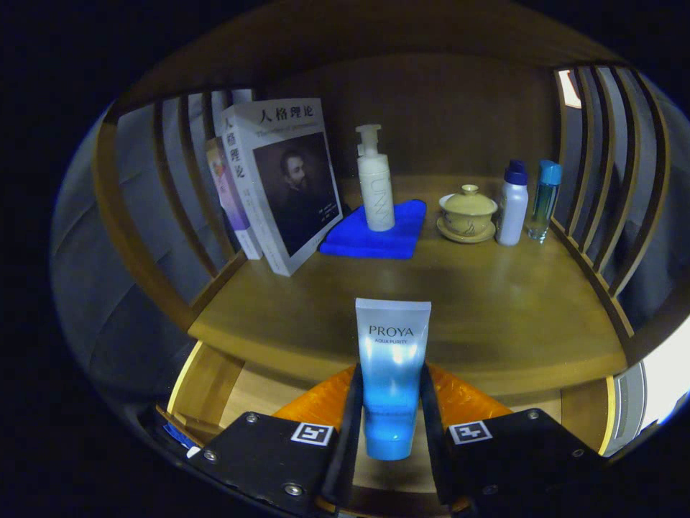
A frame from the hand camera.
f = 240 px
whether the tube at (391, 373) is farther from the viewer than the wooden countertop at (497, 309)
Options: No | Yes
No

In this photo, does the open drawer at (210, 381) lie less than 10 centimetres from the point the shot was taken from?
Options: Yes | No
No

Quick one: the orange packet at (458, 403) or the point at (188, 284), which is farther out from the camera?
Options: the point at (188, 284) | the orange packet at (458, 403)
the point at (188, 284)

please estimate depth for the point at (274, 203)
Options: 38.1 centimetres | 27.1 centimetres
27.1 centimetres

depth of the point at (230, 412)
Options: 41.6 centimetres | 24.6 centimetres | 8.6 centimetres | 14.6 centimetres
24.6 centimetres

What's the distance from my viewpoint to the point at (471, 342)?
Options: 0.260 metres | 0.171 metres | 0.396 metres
0.171 metres

